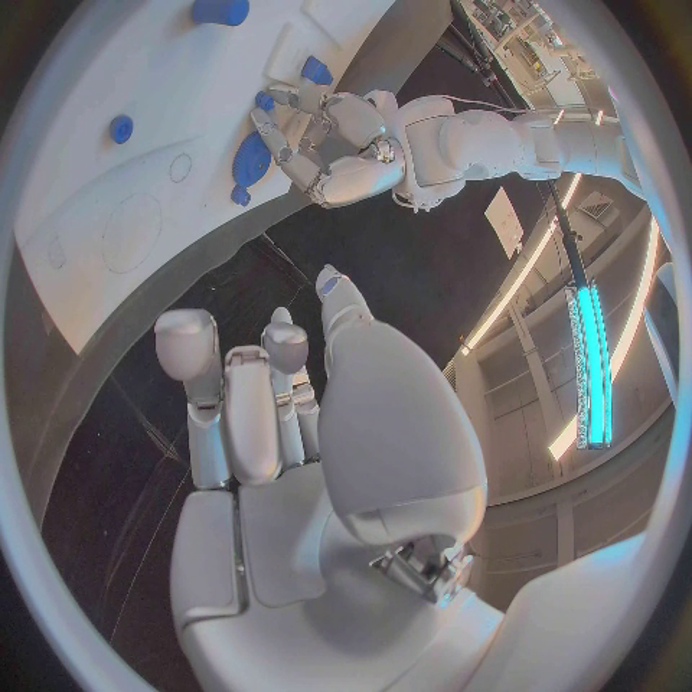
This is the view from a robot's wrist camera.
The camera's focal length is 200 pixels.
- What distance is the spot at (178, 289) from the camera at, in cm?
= 21.1
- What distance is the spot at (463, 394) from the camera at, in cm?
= 194.8
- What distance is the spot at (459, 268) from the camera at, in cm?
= 89.7
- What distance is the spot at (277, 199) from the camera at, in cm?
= 33.6
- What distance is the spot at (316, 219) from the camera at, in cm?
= 92.1
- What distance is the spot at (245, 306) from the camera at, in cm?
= 79.2
